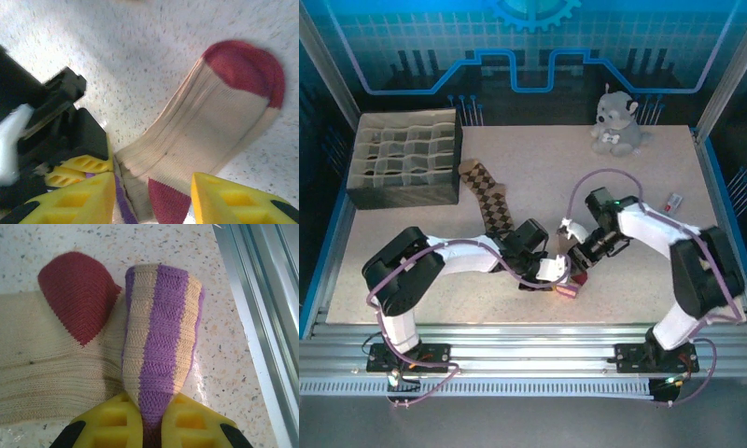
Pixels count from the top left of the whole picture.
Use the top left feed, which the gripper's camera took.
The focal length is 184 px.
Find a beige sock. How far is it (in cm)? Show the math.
Location: (220, 121)
Endpoints: (134, 206), (268, 53)
Span in the image = √((268 - 134)² + (206 - 53)²) = 203 px
True span ≈ 19.5 cm
Depth = focal length × true span / span in the image = 184 × 19.5 / 203 = 17.7 cm
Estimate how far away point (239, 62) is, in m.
0.172
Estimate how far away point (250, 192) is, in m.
0.068
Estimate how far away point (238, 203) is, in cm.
7.2
